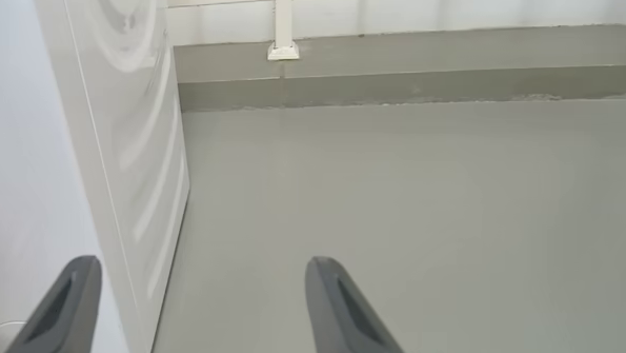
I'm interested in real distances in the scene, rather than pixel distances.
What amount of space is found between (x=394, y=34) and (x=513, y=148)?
0.432m

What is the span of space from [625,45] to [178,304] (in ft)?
3.464

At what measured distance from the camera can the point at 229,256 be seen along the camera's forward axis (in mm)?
710

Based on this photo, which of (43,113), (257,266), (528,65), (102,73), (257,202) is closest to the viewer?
(43,113)

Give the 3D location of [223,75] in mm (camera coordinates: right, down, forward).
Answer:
(-185, -210, 1062)

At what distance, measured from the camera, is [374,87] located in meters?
1.100

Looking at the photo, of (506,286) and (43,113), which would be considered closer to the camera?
(43,113)

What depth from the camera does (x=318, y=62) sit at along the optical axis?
3.739 ft

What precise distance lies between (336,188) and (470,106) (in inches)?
15.88

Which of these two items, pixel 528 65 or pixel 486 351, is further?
pixel 528 65

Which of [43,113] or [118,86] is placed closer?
[43,113]

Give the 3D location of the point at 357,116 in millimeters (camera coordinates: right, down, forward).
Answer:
(83, -120, 1090)

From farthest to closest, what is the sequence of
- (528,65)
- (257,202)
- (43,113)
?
(528,65) > (257,202) > (43,113)

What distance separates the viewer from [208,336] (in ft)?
1.937

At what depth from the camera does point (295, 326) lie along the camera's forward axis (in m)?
0.610

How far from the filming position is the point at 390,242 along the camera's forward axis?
0.749 metres

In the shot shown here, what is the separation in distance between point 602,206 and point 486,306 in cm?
29.1

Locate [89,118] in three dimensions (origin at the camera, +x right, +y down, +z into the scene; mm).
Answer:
(-176, -47, 385)

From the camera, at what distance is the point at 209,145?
98.4 cm

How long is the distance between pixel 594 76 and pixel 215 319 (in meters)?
0.903

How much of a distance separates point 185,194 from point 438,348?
399 millimetres

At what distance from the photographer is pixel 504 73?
1.113m

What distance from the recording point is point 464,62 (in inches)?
44.38
